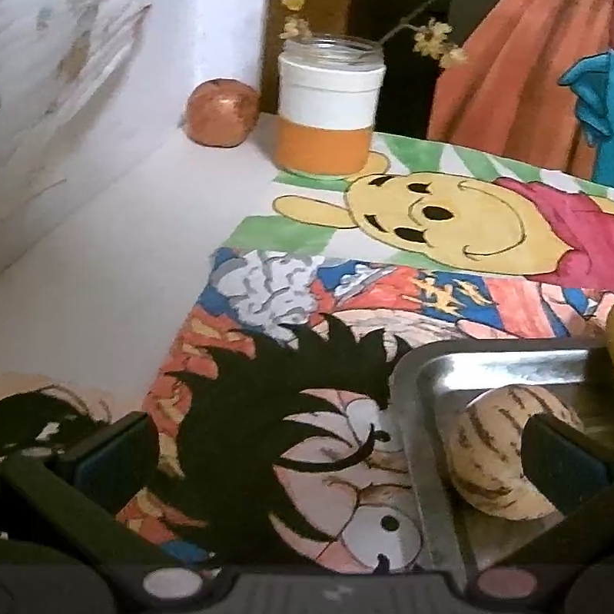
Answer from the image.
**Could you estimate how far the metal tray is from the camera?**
259 mm.

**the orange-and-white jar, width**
76 mm.

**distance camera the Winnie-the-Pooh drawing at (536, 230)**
425 mm.

